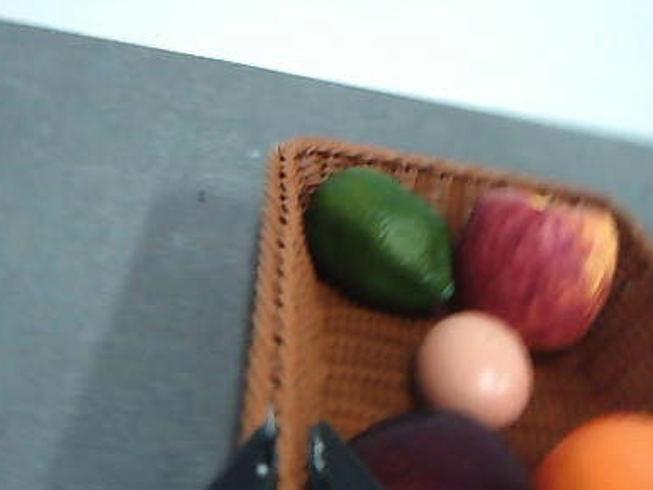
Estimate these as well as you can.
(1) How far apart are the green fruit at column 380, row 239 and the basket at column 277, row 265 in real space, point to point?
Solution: Approximately 77 millimeters.
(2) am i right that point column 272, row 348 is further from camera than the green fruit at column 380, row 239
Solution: No
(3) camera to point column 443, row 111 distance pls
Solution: Point column 443, row 111 sits about 721 millimeters away.
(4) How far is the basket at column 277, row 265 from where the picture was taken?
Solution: I'd estimate 293 millimeters.
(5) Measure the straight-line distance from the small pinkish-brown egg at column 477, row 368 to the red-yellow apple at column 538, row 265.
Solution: My estimate is 71 millimeters.
